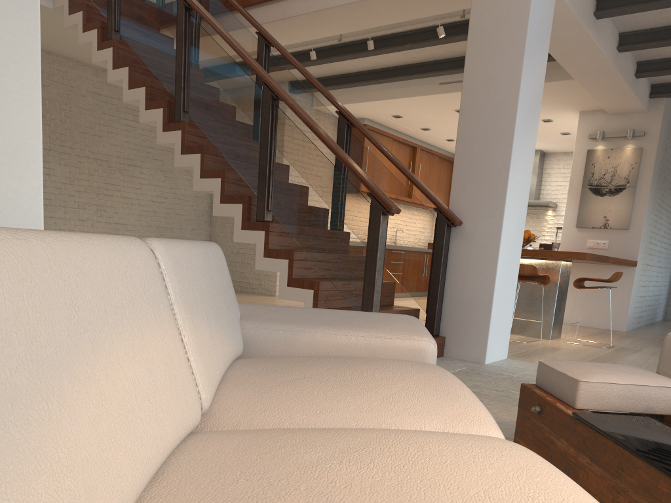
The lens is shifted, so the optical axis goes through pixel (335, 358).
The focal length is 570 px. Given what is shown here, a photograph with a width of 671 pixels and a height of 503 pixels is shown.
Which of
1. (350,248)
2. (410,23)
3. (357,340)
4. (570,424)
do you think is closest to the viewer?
(570,424)

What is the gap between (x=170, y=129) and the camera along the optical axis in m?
4.71

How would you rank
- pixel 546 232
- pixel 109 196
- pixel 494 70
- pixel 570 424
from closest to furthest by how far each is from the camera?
pixel 570 424
pixel 494 70
pixel 109 196
pixel 546 232

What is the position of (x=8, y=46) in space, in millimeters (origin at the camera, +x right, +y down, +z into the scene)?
(-822, -781, 1434)

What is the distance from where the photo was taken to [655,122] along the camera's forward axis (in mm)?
7060

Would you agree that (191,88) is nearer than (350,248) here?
No

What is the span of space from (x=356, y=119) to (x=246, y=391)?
394 centimetres

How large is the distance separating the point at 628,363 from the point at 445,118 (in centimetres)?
520

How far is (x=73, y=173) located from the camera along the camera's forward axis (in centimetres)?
743

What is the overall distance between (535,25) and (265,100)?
194 centimetres

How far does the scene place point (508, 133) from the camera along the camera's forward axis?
403 centimetres

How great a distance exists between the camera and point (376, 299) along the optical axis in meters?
3.70

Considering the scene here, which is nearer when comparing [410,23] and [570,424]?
[570,424]

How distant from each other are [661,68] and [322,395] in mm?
6788

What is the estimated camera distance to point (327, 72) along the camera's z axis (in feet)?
24.6

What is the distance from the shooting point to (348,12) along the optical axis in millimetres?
5141

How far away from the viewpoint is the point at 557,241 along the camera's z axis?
10.5 metres

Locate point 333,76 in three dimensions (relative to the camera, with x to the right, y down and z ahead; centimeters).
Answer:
(-2, -375, 761)

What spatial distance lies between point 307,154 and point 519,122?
152cm

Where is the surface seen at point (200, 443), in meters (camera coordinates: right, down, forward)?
(-0.24, 0.15, 1.03)

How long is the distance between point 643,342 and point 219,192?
5.00 metres

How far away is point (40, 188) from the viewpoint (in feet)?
5.10

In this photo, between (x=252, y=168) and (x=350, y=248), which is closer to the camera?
(x=350, y=248)
